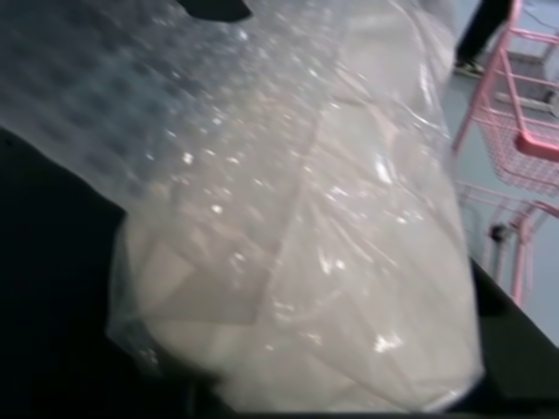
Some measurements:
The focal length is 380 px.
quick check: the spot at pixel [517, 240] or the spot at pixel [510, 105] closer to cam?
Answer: The spot at pixel [510, 105] is nearer.
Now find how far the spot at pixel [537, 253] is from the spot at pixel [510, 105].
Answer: Approximately 80.4 cm.
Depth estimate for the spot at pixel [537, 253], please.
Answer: That's 147.4 cm.
